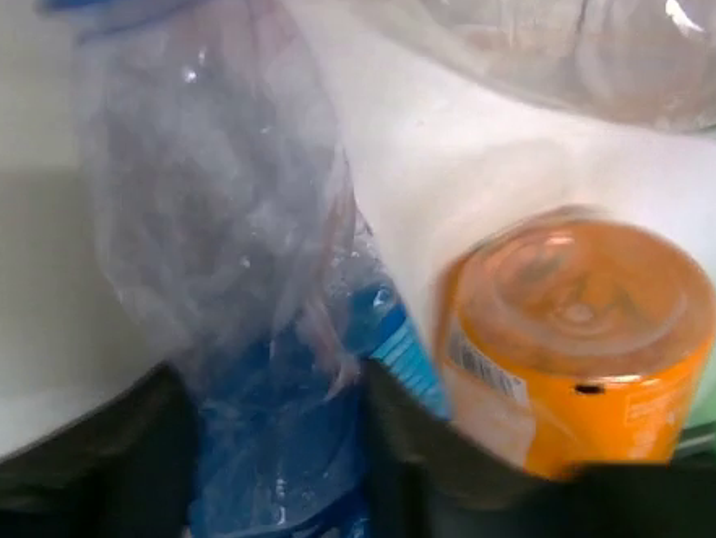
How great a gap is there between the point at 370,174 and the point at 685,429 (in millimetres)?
254

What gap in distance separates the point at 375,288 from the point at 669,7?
11.9cm

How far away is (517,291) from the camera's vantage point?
170mm

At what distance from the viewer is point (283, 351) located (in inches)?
4.90

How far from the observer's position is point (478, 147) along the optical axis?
0.559ft

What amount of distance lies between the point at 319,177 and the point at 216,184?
0.075 feet

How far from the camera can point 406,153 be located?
0.158 m

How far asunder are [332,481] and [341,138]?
0.074 metres

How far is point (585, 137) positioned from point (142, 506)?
6.26 inches

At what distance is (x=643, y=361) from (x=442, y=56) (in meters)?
0.084

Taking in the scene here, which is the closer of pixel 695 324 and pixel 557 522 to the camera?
pixel 557 522

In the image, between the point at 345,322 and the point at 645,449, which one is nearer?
the point at 345,322

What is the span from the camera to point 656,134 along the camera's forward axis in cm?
20.6

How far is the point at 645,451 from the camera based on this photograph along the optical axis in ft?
0.527

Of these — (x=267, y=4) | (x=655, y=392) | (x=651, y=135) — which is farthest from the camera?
(x=651, y=135)

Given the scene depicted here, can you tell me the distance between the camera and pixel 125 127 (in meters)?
0.112

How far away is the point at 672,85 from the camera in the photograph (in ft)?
0.657

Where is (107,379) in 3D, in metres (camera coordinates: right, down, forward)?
(-0.057, 0.025, 0.141)

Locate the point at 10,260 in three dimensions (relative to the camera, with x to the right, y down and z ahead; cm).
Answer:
(-6.8, -0.2, 11.8)

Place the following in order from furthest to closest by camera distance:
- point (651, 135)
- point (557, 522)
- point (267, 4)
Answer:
point (651, 135)
point (267, 4)
point (557, 522)

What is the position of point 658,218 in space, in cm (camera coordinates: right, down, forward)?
(10.2, -1.7, 22.8)

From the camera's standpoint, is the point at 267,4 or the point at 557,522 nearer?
the point at 557,522

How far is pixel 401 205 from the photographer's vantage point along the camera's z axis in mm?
165
